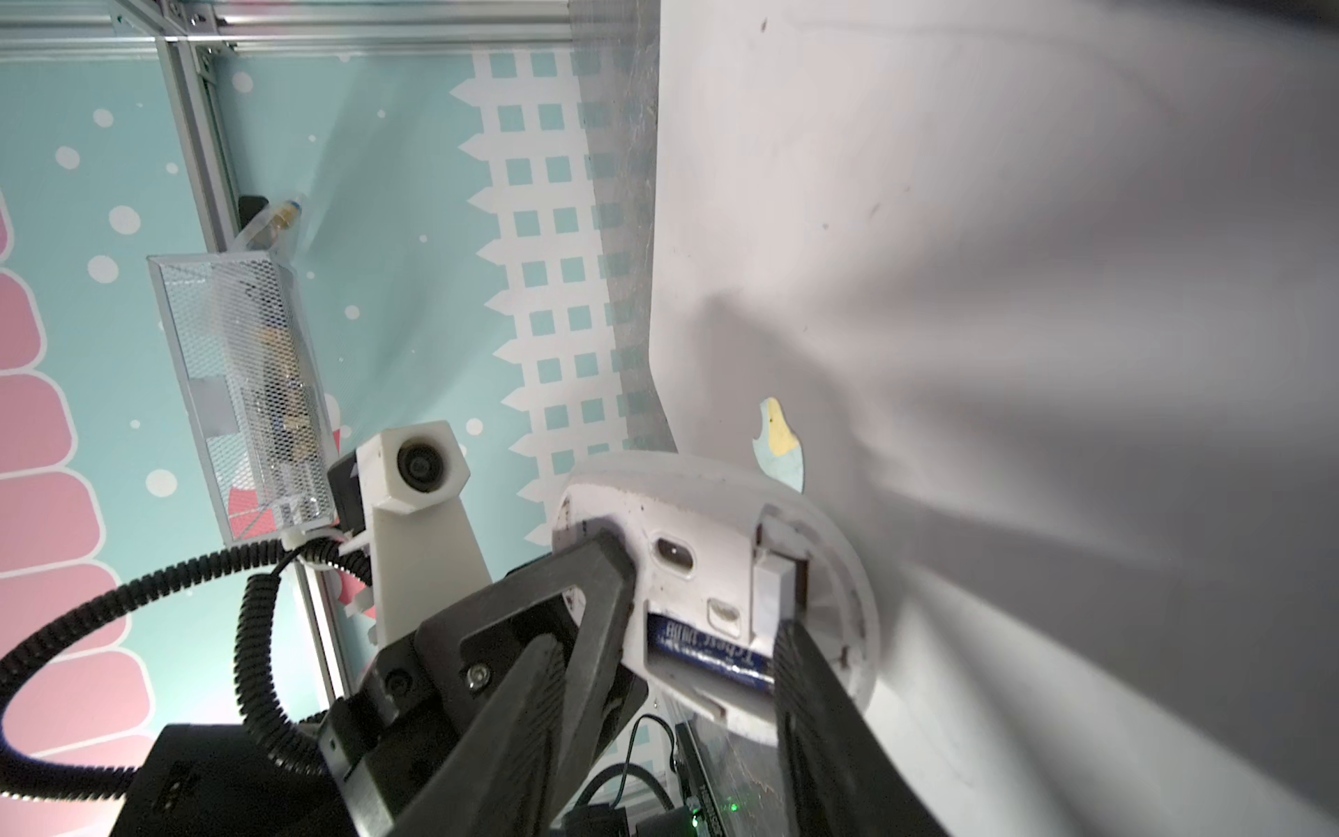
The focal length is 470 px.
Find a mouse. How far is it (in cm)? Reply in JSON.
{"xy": [695, 521], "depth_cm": 11.3}
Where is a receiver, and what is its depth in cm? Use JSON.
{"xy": [775, 591], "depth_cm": 10.1}
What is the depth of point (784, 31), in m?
0.10
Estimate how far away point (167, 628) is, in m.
0.56
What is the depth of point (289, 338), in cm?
44.7
